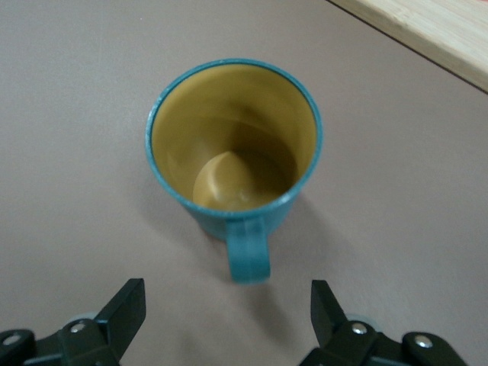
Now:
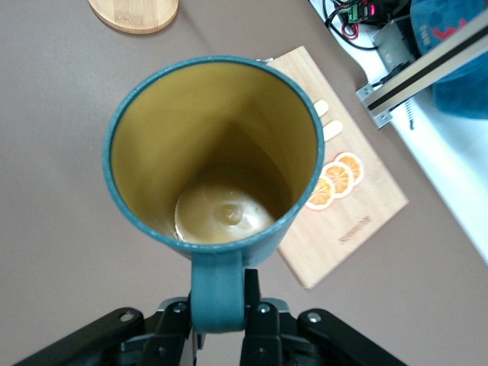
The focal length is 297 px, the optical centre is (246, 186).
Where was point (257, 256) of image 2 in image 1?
moved
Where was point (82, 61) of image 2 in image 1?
out of view
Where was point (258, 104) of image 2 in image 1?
moved
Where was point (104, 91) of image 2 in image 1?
out of view
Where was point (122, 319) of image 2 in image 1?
on the gripper
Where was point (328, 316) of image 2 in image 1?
on the gripper
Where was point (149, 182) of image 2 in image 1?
moved
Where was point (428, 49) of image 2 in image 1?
out of view
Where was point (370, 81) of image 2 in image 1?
out of view
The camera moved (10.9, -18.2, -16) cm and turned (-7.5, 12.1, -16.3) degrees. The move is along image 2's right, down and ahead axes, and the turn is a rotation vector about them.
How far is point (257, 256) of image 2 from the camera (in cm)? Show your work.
Same point in image 1: it moved, so can't triangulate
Estimated depth ≈ 13.4 cm
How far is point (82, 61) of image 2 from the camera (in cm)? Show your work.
Same point in image 1: out of view, so can't triangulate
Estimated depth ≈ 42.5 cm
